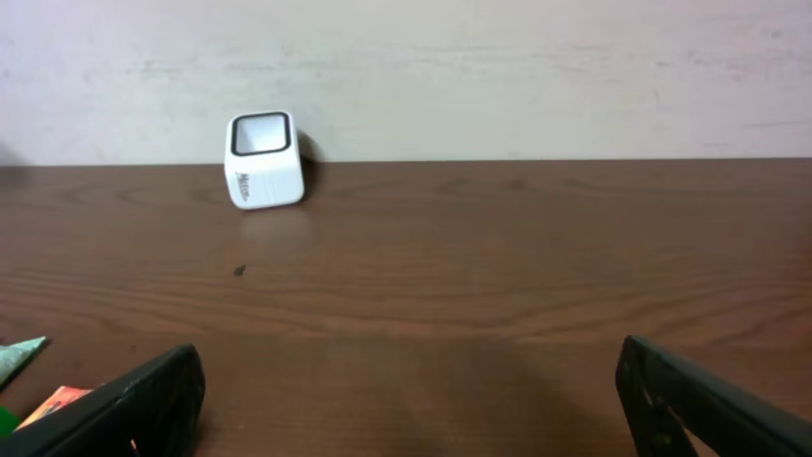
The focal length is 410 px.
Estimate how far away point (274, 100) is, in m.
0.573
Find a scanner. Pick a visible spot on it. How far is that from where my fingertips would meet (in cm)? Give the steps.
Where the fingertips would meet: at (401, 378), depth ≈ 9.5 cm
Scanner: at (264, 160), depth ≈ 47.4 cm
Forward = object depth − fingertip depth = 47.4 − 9.5 = 37.9 cm
Right of the fingertips ≈ -15.9 cm
Down from the fingertips ≈ -11.1 cm
Straight-line distance = √(forward² + right² + down²) = √(37.9² + (-15.9)² + (-11.1)²) = 42.6 cm
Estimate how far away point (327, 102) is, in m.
0.566
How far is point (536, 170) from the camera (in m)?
0.555
